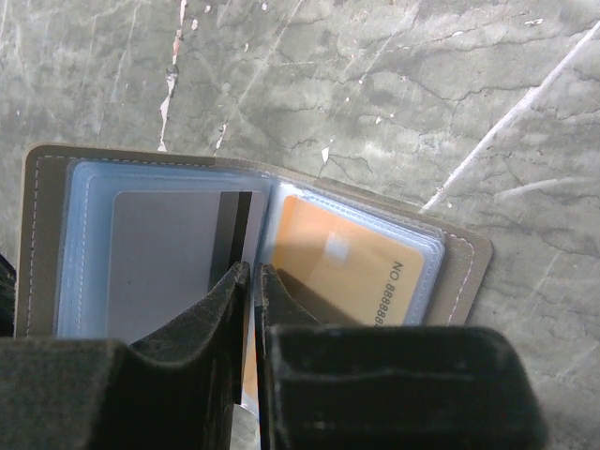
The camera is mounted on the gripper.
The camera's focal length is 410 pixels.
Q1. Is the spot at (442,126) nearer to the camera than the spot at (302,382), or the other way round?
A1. The spot at (302,382).

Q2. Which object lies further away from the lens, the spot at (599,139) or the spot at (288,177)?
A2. The spot at (288,177).

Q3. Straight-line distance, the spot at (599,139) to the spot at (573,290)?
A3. 3.7 cm.

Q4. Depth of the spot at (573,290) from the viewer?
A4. 10.7 cm.

